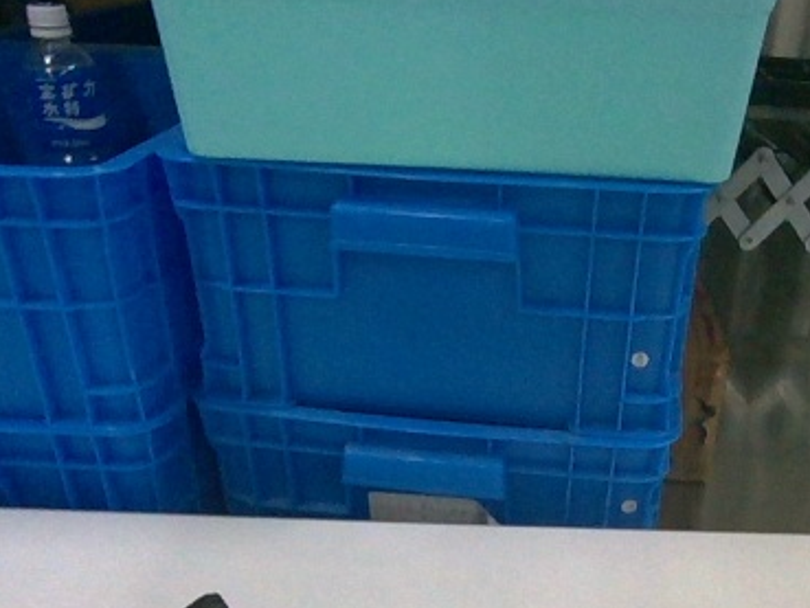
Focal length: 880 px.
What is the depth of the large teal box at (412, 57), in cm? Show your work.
Actual span: about 29.9 cm
Edge pixels: (165, 46), (751, 73)
Apparent span = sqrt((751 - 165)^2 + (73 - 46)^2) = 587 px
Distance = focal length * actual span / apparent span = 880 * 29.9 / 587 = 44.8 cm
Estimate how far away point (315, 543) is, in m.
0.53
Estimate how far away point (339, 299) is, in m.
0.52
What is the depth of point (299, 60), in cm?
44.8
